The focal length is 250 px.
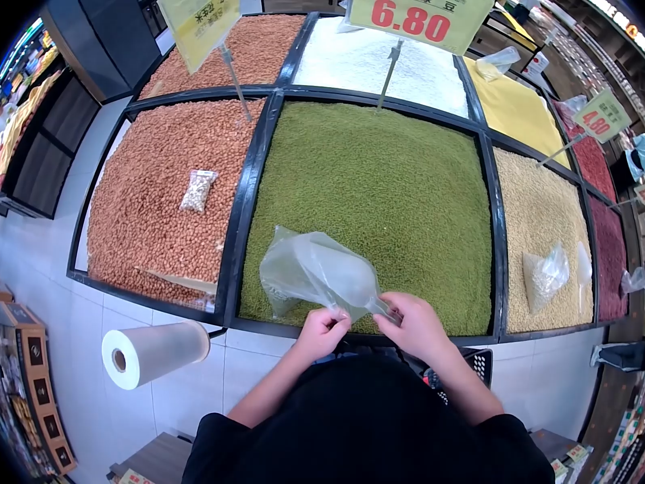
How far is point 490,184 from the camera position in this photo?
689 millimetres

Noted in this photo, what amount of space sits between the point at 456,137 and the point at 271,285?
0.80 m

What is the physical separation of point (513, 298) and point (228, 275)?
876 mm

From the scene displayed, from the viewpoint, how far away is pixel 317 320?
1.375 ft

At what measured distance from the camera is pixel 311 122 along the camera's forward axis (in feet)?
2.47

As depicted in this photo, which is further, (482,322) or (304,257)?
(482,322)

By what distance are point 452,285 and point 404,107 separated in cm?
60.5

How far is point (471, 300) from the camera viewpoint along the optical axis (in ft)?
2.04

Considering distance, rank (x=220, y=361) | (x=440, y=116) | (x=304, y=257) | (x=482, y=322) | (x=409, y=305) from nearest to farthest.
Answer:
1. (x=409, y=305)
2. (x=304, y=257)
3. (x=482, y=322)
4. (x=440, y=116)
5. (x=220, y=361)

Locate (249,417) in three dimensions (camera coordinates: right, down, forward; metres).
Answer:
(-0.135, 0.308, 0.346)

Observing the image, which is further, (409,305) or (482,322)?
(482,322)

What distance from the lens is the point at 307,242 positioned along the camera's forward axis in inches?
15.86

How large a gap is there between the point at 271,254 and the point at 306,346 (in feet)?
0.75

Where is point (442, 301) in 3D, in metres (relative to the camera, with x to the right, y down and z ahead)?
(0.330, 0.164, 0.616)

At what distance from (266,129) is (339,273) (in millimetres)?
547

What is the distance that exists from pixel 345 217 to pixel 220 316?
1.344 ft

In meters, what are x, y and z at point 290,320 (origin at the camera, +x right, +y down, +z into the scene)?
(-0.081, 0.199, 0.605)

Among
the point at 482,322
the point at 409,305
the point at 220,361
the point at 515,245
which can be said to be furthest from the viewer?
the point at 220,361

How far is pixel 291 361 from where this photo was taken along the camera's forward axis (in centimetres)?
40.0

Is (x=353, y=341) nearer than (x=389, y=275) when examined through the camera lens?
No

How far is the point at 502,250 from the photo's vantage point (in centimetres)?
62.9

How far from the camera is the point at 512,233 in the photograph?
675 millimetres

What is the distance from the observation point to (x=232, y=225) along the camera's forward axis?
64.3 centimetres
